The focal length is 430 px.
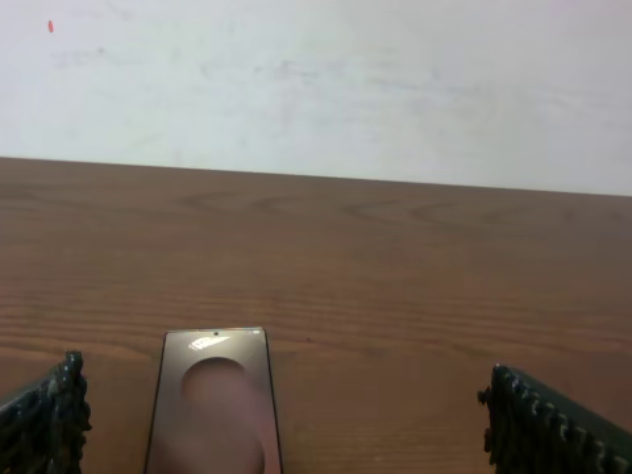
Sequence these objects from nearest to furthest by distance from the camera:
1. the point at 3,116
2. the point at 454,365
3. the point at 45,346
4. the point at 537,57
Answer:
the point at 45,346, the point at 454,365, the point at 3,116, the point at 537,57

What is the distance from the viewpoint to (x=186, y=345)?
12.16 inches

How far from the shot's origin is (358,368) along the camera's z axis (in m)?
0.325

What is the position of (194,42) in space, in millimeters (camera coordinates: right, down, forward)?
(-149, -236, 513)

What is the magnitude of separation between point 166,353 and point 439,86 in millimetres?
493

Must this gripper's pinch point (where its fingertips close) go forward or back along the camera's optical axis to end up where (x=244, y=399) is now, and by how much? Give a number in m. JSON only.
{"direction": "forward", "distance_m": 0.185}

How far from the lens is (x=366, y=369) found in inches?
12.80

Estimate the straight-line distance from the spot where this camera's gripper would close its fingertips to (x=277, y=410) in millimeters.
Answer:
205

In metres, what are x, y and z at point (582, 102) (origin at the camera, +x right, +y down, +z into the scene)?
(0.392, -0.199, 0.642)

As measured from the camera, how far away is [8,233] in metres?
0.404

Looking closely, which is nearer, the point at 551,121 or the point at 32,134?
the point at 32,134

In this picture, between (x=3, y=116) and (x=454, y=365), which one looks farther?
(x=3, y=116)

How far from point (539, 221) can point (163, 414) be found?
544mm

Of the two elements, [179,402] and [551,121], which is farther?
[551,121]

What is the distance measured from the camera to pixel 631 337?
406mm

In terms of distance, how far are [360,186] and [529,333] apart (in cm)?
30.8

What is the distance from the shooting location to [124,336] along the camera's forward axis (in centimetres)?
31.7

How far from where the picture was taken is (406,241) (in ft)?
1.645

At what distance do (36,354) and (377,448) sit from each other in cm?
24.1

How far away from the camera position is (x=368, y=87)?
0.574m

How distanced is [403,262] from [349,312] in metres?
0.112

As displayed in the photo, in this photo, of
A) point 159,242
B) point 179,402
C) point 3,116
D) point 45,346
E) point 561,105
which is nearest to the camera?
point 179,402

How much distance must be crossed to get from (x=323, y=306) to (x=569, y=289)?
0.277m

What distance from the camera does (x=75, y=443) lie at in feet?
0.293

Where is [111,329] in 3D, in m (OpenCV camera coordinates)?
(-0.157, 0.071, 0.320)

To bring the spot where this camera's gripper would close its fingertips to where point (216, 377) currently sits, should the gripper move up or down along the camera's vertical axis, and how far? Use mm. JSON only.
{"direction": "down", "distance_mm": 63}

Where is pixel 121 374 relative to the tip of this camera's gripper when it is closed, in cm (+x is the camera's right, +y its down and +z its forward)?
(-12.9, 6.1, 19.1)
